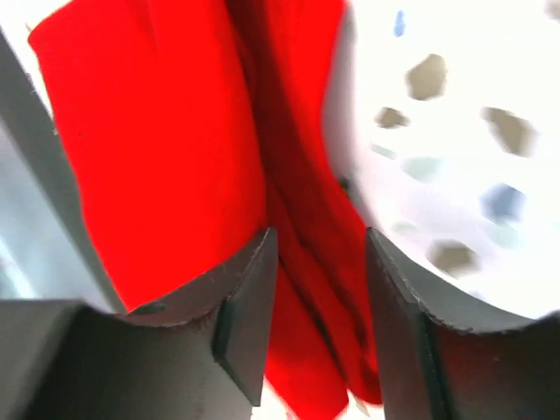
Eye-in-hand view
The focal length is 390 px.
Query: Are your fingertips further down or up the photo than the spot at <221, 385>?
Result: Up.
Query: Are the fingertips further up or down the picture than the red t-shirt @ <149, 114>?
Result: Down.
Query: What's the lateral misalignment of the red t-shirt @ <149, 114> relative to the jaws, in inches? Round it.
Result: 3 in to the left.
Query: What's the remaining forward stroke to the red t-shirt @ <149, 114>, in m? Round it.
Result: 0.07 m.
